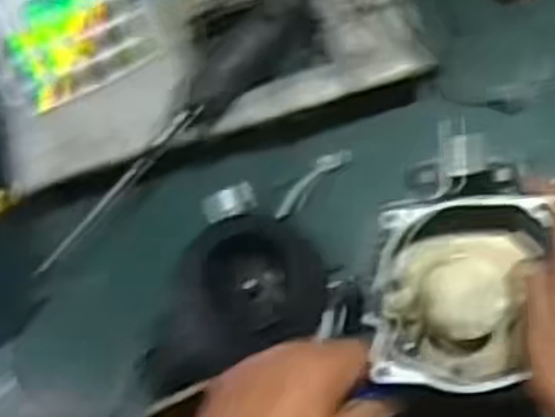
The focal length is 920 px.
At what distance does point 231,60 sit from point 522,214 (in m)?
0.284

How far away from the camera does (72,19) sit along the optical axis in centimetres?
77.0

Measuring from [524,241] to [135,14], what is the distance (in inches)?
15.70

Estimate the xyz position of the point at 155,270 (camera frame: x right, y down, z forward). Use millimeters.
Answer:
(-102, 52, 807)

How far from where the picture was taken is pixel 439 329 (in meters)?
0.547

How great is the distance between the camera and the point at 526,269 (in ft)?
1.807

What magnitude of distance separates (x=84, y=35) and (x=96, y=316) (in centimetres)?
23.1

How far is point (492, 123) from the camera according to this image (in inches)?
31.06

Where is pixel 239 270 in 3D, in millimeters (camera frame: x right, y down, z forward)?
(-25, 41, 634)

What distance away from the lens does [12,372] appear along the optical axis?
2.519 ft

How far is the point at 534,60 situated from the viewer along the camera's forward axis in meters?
0.798

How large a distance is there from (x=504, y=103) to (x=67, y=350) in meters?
0.421

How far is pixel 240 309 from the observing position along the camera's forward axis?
640 mm

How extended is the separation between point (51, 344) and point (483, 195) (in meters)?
0.400

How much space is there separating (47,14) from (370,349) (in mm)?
406

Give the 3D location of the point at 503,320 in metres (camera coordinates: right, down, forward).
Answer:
(0.137, 0.068, 0.551)

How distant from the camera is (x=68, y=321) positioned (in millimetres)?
787

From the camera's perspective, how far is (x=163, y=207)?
2.646 feet
